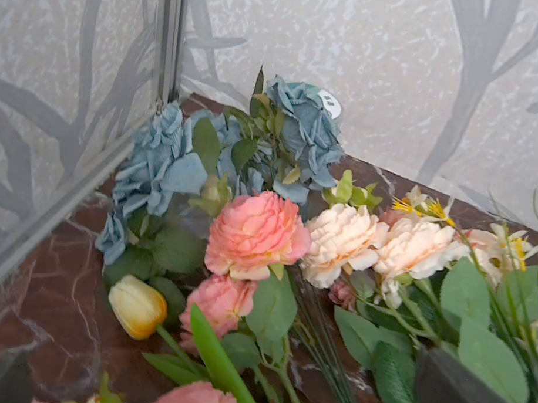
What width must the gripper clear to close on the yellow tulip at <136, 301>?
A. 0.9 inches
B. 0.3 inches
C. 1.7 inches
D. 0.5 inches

C

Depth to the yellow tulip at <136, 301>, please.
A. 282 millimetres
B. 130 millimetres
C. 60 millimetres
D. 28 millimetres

A

